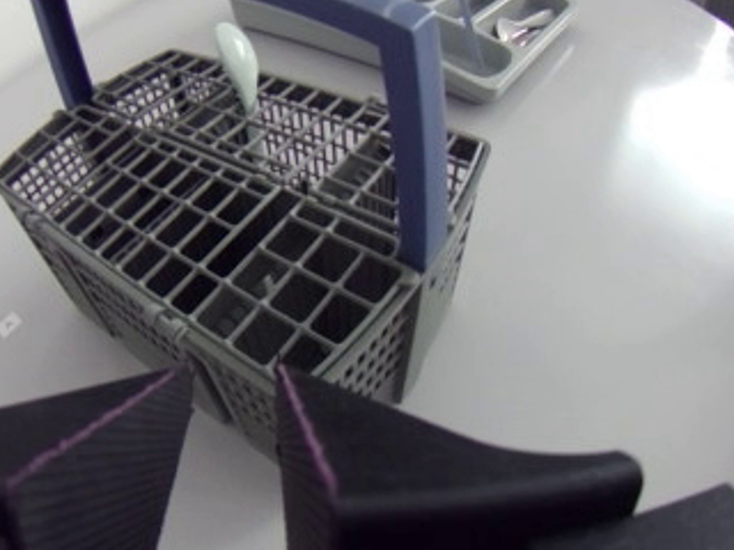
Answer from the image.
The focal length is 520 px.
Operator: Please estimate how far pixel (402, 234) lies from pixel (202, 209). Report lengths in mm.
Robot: Looks like 89 mm.
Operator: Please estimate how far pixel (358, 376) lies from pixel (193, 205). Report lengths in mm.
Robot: Looks like 97 mm.
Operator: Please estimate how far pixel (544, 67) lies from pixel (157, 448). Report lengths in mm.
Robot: Looks like 538 mm.
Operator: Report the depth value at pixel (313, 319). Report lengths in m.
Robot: It's about 0.168 m away.
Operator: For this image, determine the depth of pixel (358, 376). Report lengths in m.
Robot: Somewhere near 0.195 m.
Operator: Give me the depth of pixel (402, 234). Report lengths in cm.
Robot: It's 17.4 cm away.
